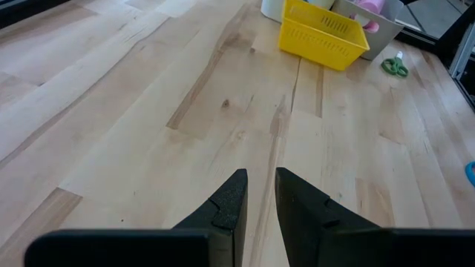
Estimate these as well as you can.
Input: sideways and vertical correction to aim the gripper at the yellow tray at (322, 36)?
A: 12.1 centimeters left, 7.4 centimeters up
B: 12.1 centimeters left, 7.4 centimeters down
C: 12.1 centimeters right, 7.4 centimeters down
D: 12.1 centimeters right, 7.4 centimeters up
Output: D
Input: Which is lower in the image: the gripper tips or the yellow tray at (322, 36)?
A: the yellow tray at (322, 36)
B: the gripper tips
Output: B
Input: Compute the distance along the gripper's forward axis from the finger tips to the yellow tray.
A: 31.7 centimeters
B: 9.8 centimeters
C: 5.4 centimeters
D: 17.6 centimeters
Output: A
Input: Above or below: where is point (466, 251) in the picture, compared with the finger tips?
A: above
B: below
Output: B
